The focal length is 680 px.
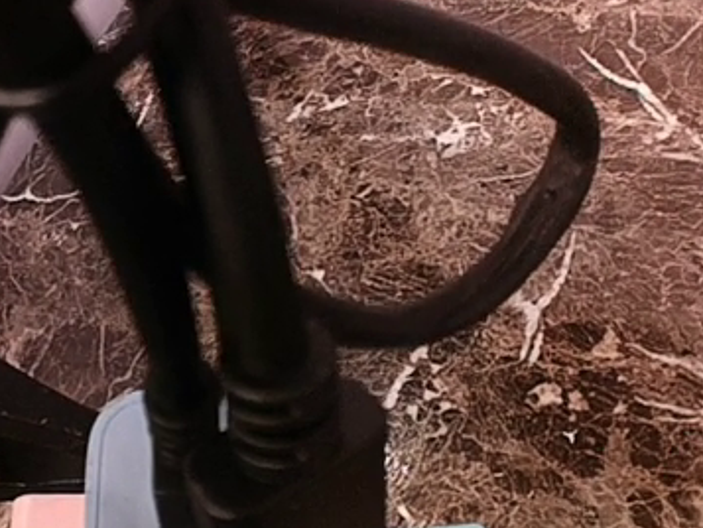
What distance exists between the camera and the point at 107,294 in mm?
432

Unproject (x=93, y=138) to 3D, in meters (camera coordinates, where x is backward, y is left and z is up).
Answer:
(-0.044, 0.018, 0.009)

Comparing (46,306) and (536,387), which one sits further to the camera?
(46,306)

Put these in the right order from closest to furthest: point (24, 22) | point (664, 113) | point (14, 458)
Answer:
1. point (24, 22)
2. point (14, 458)
3. point (664, 113)

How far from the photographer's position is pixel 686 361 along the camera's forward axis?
0.908 ft

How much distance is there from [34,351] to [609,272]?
14.65 inches

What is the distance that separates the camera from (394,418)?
0.318 m

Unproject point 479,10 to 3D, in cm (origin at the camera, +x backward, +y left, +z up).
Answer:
(-42.3, -8.9, 16.5)

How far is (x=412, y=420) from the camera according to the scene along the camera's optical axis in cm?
31.4

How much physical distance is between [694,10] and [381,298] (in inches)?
10.17

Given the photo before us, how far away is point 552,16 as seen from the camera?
1.300 feet

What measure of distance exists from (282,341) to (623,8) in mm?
403

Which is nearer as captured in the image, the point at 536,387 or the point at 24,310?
the point at 536,387

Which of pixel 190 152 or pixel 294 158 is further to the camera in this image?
pixel 294 158

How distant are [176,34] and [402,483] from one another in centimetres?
28.6

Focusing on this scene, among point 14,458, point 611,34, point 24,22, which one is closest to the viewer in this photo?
point 24,22

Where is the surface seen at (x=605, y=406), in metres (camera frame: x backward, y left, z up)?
(-0.283, -0.114, -0.062)

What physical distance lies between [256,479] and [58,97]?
36 mm

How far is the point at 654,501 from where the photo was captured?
25.5 cm

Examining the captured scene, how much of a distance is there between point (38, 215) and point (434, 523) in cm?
39.9

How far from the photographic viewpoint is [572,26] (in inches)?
15.22

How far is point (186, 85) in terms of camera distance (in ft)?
0.149

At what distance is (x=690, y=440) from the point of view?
0.261 meters
